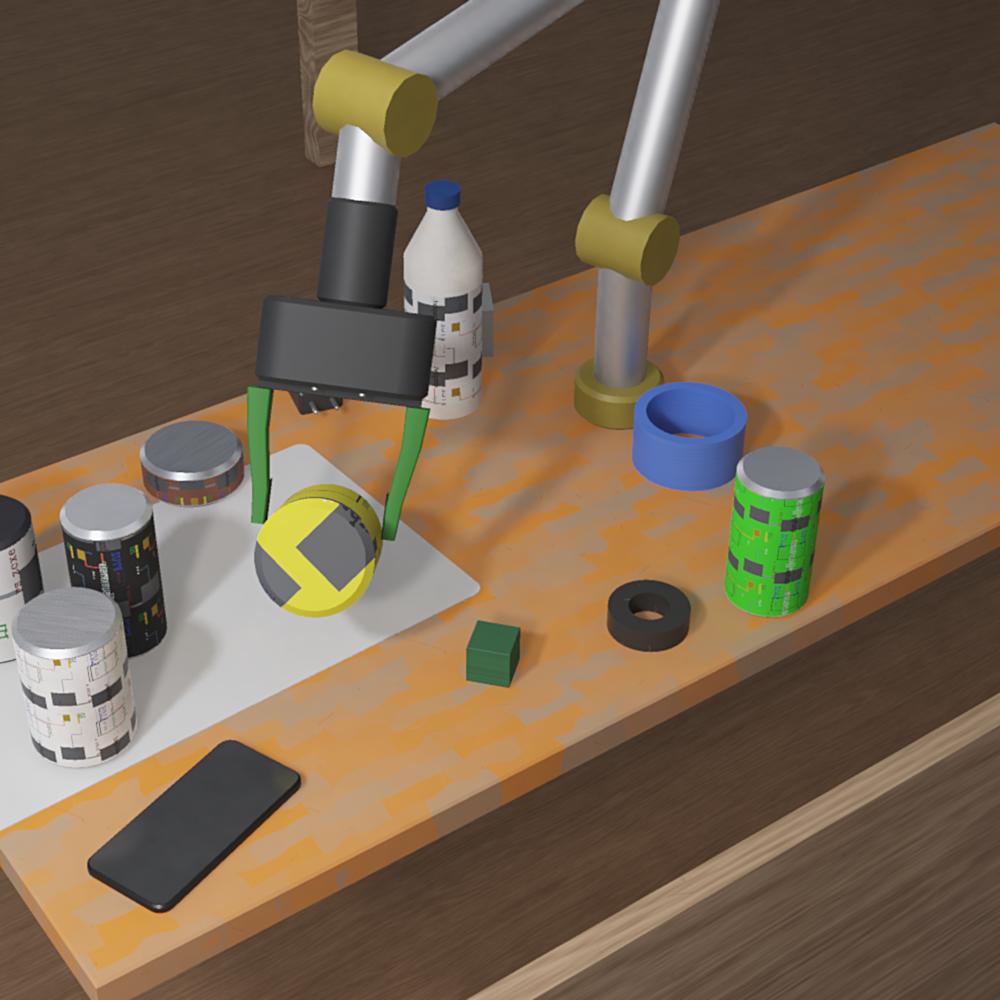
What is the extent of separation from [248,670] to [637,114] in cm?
55.4

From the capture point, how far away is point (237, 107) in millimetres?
4169

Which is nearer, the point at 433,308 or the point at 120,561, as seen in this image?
the point at 120,561

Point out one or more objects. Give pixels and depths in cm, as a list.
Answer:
- can (118, 558): 134.9 cm

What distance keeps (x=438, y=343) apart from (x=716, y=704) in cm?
115.5

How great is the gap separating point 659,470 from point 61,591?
0.531 metres

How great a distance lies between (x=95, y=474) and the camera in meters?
1.601

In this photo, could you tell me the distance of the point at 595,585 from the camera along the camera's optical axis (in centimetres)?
148.9

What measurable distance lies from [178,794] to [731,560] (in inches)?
17.99

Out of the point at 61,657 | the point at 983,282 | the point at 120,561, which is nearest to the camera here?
the point at 61,657

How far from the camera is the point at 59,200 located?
381.1cm

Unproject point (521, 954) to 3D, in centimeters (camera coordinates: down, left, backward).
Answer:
(55.1, -2.6, -228.1)

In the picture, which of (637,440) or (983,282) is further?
(983,282)

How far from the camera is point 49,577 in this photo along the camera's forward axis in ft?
4.881

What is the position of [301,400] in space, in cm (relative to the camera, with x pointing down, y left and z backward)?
(-8.8, 17.5, -166.4)

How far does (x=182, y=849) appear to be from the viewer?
125.0 centimetres

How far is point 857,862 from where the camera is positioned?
1136mm

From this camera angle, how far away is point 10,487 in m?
1.585
